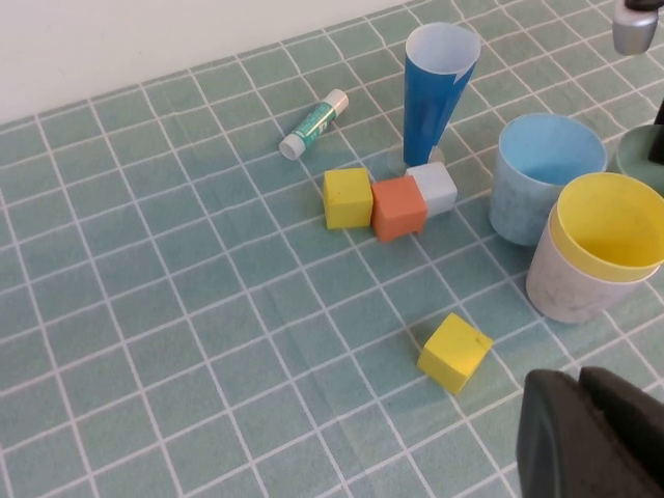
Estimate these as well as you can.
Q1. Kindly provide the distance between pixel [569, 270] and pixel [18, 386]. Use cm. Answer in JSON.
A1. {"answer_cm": 38.4}

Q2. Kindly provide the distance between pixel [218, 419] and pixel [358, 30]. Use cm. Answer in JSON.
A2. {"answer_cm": 42.8}

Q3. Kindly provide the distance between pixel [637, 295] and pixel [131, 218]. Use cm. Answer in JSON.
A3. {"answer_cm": 41.1}

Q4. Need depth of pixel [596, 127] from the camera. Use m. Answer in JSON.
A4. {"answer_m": 0.600}

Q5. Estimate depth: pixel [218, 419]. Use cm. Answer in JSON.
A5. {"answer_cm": 43.4}

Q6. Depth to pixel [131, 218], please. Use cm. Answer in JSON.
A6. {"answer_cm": 52.1}

